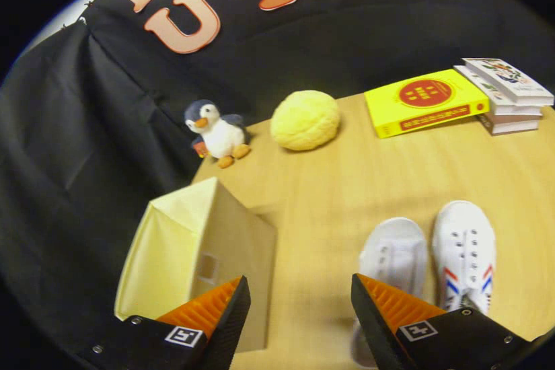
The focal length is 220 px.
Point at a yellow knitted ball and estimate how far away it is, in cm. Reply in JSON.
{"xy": [305, 121], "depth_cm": 42.5}
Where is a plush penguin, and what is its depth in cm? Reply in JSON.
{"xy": [221, 131], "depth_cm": 55.1}
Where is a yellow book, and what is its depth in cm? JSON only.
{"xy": [430, 99], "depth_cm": 35.6}
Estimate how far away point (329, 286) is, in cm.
29.1
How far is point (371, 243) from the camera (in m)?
0.287
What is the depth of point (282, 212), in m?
0.416
